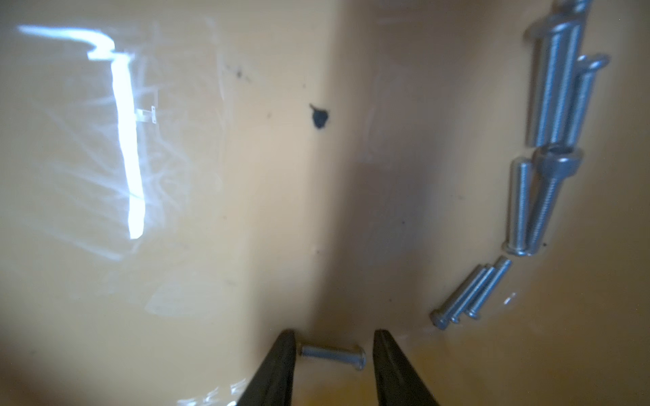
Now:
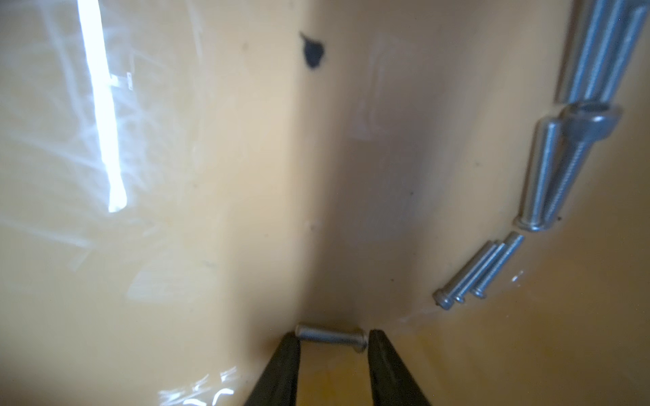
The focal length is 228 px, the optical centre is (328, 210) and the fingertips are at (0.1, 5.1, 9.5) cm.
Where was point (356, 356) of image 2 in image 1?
[356, 374]
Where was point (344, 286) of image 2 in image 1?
[346, 308]
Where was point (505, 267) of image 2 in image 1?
[497, 290]
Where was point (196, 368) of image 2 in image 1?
[209, 381]
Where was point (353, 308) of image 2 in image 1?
[354, 327]
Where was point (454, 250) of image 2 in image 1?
[448, 273]
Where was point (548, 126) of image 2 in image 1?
[521, 165]
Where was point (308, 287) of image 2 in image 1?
[315, 309]
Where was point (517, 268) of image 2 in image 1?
[508, 291]
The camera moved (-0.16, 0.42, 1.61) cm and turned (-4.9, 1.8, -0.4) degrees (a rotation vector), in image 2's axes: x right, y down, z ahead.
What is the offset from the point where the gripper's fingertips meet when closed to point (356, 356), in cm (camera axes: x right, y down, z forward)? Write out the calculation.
In image 1: (356, 374)
Lens distortion: small, but non-square pixels can throw off triangulation
Depth ≈ 10.0 cm
Right of the camera ≈ 1.2 cm
Down from the camera ≈ 6.0 cm
Offset = (right, down, depth) - fingertips = (1.2, 6.0, 10.0) - (0.1, 5.1, 9.5) = (1.1, 0.9, 0.5) cm
Would closing now pinch that exact spot? yes
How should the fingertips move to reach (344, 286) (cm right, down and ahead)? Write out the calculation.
In image 1: (346, 308)
Lens distortion: small
Corrected for the turn = (346, 308) rotated by (4.9, -1.8, 0.4) degrees = (338, 286)
Disparity in x = 338 - 344 = -6 px, too small to triangulate
Depth ≈ 8.6 cm
Right of the camera ≈ 0.6 cm
Down from the camera ≈ 2.6 cm
Offset = (right, down, depth) - fingertips = (0.6, 2.6, 8.6) - (0.1, 5.1, 9.5) = (0.5, -2.5, -0.9) cm
Would closing now pinch that exact spot? no
